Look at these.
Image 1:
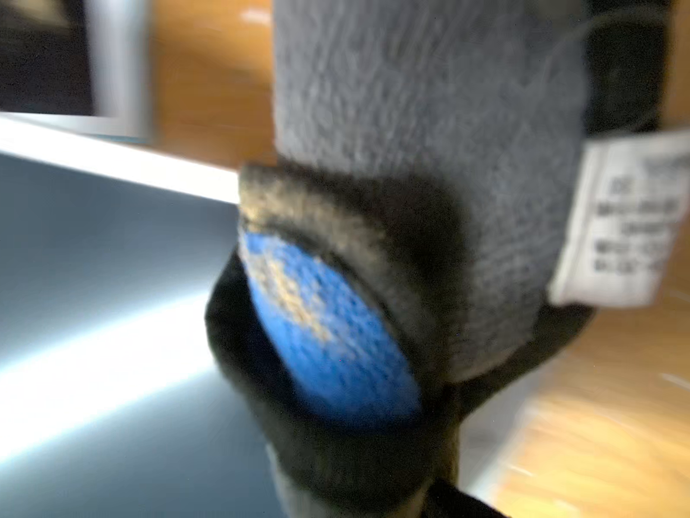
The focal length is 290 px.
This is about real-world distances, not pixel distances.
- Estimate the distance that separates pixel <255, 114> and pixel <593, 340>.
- It comes to 15.8 centimeters.
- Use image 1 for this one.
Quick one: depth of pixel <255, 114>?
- Maybe 13.3 centimeters.
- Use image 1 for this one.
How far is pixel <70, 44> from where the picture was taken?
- 16.9 centimeters from the camera.
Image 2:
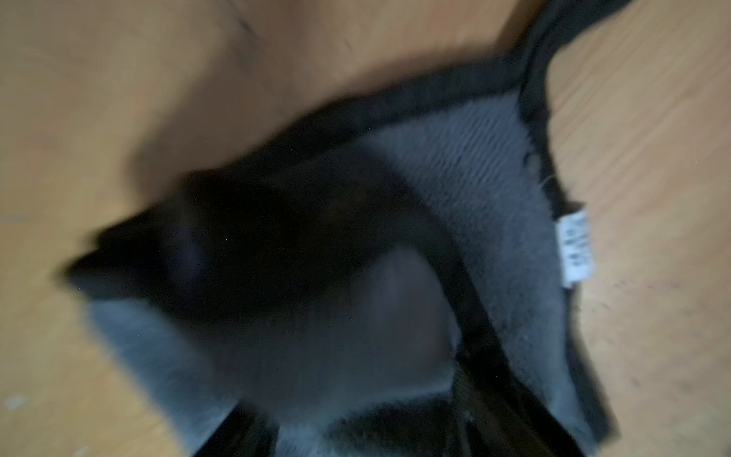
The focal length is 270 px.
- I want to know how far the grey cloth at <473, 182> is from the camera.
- It's roughly 8.6 centimeters from the lens.
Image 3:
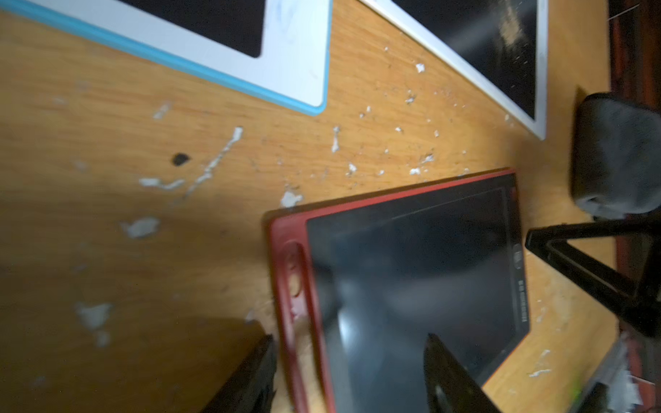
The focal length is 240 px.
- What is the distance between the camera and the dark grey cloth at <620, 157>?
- Approximately 28.3 centimeters.
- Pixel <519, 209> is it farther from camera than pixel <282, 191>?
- Yes.
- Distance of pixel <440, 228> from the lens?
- Around 15.2 centimeters.
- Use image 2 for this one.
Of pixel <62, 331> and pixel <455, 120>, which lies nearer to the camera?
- That's pixel <455, 120>.
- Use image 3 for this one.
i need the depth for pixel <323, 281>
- About 10.9 centimeters.
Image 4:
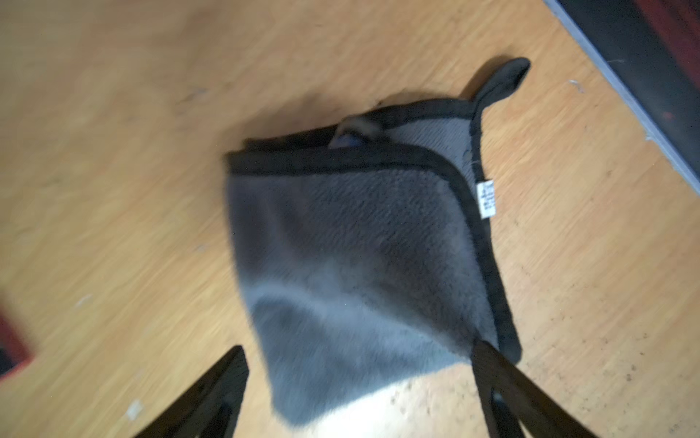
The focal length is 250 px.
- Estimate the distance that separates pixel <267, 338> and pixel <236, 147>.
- Just about 11.0 centimeters.
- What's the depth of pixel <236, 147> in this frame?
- Pixel <236, 147> sits about 15.0 centimeters away.
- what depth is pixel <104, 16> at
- Roughly 14.3 centimeters from the viewpoint.
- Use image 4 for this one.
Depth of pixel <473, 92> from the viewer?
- About 15.4 centimeters.
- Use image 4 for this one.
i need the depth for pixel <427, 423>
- Roughly 16.9 centimeters.
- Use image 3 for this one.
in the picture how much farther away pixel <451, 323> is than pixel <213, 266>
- Depth difference is 6.6 centimeters.
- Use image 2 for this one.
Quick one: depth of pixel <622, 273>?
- The camera is 9.3 centimeters from pixel <622, 273>.
